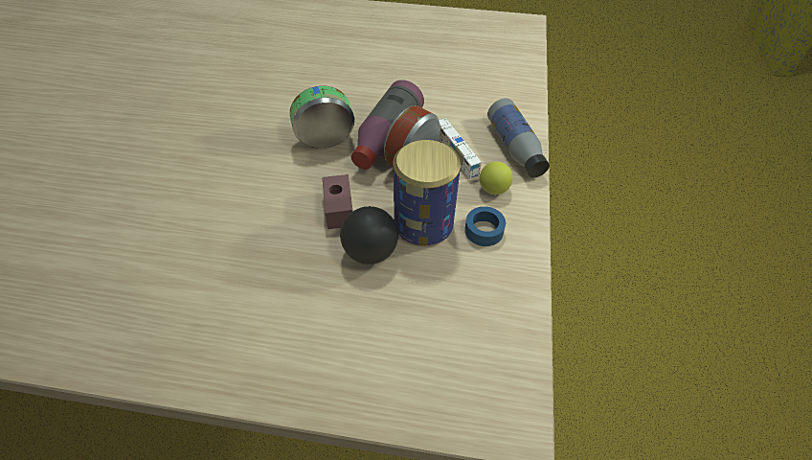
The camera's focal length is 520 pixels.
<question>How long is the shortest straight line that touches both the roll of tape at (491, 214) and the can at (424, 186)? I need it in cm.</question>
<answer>1.5 cm</answer>
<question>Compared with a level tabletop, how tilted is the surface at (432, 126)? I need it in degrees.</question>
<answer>90°</answer>
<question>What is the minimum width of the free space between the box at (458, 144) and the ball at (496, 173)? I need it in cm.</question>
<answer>1.0 cm</answer>
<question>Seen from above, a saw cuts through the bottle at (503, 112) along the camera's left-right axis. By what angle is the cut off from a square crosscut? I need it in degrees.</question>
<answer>17°</answer>
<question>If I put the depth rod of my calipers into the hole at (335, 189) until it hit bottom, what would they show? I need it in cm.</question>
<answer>1.5 cm</answer>
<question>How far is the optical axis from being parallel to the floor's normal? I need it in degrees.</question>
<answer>39°</answer>
